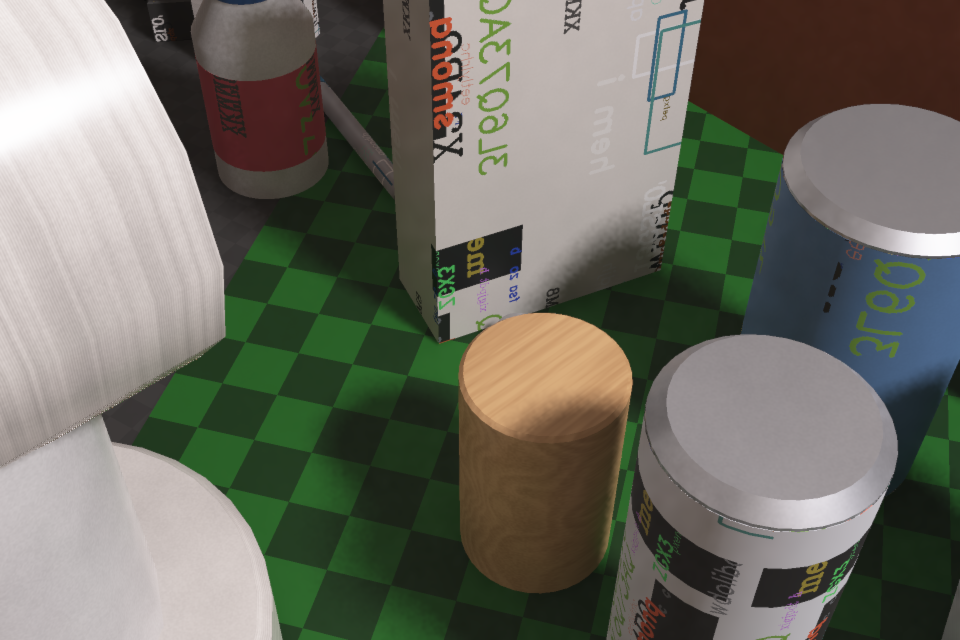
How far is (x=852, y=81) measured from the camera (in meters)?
0.48

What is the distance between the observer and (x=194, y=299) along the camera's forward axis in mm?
218

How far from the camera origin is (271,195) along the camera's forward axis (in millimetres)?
499

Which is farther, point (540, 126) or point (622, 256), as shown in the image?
point (622, 256)

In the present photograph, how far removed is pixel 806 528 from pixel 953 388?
0.23 meters

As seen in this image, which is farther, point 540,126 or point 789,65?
point 789,65

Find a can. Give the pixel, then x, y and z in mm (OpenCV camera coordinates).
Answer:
[869,256], at (103, -17, 308)

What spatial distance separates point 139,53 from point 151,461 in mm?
291

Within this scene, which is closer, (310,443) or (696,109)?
(310,443)

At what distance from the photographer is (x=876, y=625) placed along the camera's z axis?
14.16 inches

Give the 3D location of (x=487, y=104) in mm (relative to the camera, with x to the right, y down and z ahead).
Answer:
(2, -69, 372)

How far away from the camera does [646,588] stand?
270 mm

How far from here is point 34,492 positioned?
9.38 inches

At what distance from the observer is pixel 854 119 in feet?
1.11

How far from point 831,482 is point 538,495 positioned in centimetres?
11.1

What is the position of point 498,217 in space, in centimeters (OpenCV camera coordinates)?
(0.7, -3.6, 40.9)

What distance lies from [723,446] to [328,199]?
296 mm

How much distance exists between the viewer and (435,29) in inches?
13.54
